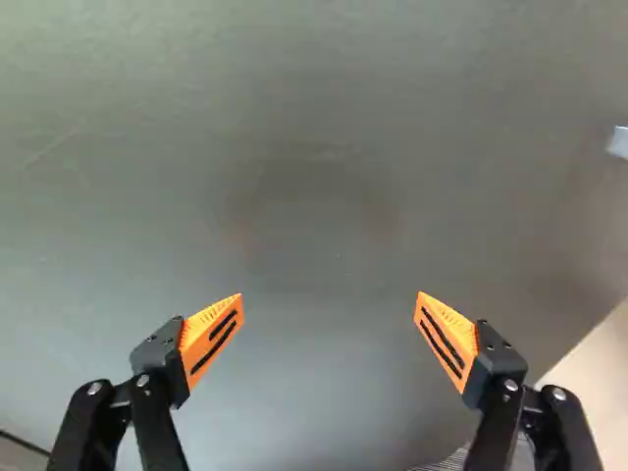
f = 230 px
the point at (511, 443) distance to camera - 3.2 inches
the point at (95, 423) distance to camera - 3.4 inches
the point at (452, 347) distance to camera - 5.2 inches
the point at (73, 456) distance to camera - 2.9 inches
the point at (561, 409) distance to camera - 3.6 inches
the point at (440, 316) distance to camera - 5.8 inches
